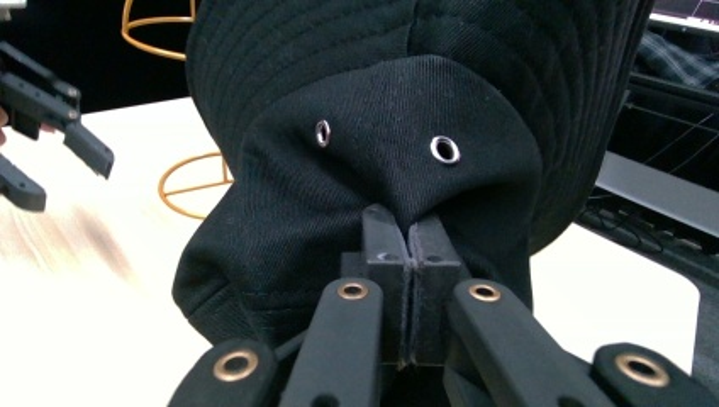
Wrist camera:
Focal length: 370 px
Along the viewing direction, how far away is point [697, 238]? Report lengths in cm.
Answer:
132.9 centimeters.
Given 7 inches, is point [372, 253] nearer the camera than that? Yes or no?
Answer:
Yes.
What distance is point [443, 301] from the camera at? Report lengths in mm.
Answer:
78 millimeters.
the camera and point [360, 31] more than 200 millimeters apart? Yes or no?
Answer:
No.
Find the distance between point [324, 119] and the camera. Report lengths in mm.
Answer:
95 millimeters.
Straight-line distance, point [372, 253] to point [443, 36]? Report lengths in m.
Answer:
0.057 meters.
